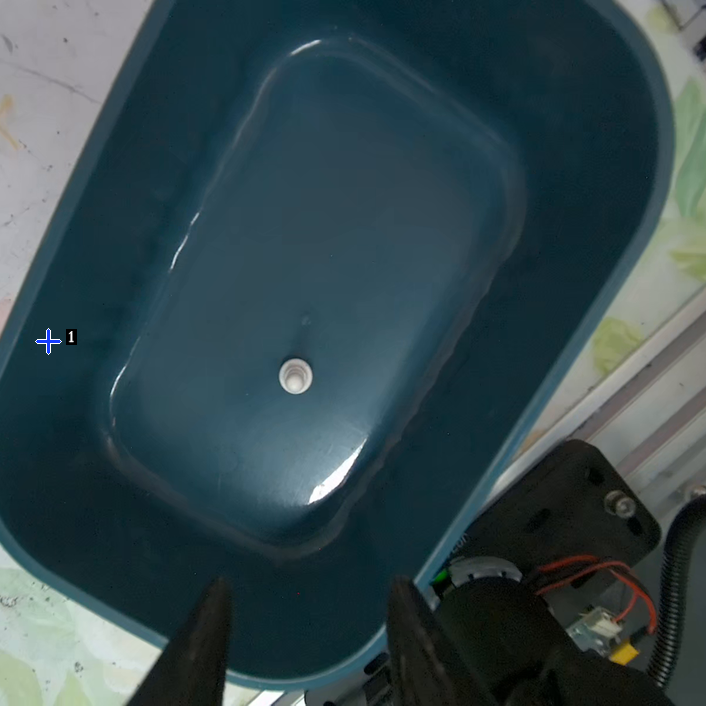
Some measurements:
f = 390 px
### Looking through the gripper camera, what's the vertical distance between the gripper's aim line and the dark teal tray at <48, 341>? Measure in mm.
up: 31

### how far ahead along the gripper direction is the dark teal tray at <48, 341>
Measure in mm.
76

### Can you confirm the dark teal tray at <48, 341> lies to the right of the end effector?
No.

